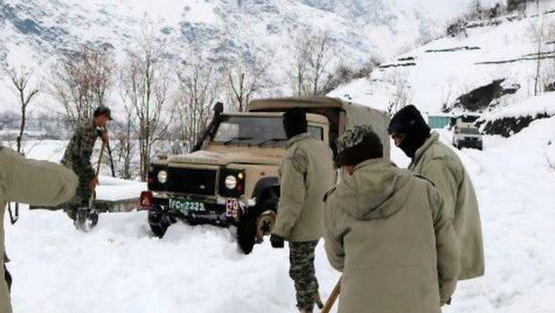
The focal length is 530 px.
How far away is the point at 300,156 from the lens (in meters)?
4.96

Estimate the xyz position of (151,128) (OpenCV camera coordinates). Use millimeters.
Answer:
(-7261, -1637, 30523)

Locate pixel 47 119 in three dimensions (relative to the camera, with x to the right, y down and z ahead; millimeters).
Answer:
(-20350, -3283, 45846)

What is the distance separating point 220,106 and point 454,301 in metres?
4.96

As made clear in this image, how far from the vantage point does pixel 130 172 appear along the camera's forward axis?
98.3 feet

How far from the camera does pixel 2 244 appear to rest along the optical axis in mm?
2460

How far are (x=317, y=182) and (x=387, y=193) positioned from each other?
248 centimetres

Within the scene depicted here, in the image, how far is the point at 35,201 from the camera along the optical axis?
2.46 metres

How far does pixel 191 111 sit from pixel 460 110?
31.9 m

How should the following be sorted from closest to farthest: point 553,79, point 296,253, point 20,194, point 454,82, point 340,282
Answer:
point 20,194
point 340,282
point 296,253
point 553,79
point 454,82

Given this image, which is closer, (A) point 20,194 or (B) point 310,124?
(A) point 20,194

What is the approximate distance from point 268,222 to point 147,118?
23.0 m

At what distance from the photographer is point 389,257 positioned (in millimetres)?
2623

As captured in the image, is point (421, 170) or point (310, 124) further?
point (310, 124)

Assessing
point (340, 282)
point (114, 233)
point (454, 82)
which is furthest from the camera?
point (454, 82)

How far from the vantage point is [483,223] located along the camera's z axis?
884 centimetres

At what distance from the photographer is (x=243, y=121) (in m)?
8.89

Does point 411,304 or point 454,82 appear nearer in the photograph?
point 411,304

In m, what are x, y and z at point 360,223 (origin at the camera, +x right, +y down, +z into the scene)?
(0.41, 0.33, 2.68)

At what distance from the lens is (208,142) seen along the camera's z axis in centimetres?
900

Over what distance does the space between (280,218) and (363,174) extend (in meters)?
2.32

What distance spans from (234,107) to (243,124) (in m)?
31.1

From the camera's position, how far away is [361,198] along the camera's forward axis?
2.61 meters
